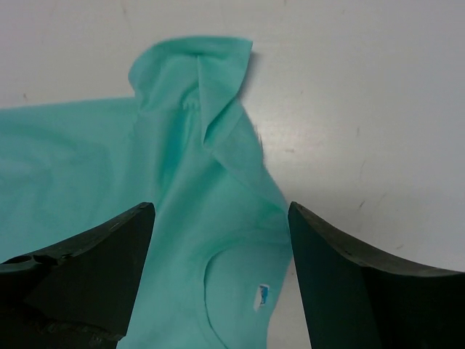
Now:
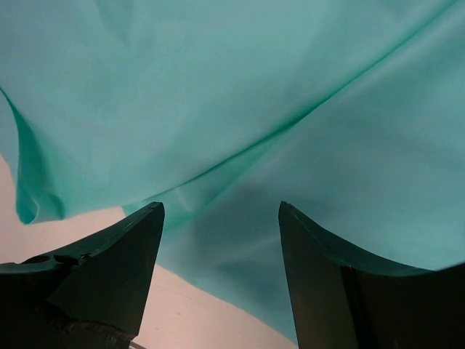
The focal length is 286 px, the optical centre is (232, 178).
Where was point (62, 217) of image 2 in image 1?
out of view
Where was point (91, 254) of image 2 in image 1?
on the gripper
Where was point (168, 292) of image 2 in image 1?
out of view
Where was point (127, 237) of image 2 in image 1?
on the gripper
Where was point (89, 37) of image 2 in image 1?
out of view
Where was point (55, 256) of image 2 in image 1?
on the gripper
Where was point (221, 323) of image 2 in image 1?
out of view
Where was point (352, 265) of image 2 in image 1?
on the gripper
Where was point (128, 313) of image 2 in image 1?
on the gripper
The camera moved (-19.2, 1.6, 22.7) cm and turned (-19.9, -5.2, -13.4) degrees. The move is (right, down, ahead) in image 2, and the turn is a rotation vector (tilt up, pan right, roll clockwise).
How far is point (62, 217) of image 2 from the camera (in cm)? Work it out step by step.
Match in image 1: out of view, so can't triangulate
Depth ≈ 26.7 cm
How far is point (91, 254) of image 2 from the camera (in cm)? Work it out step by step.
Match in image 1: it moves with the camera, so can't triangulate
Depth ≈ 8.0 cm
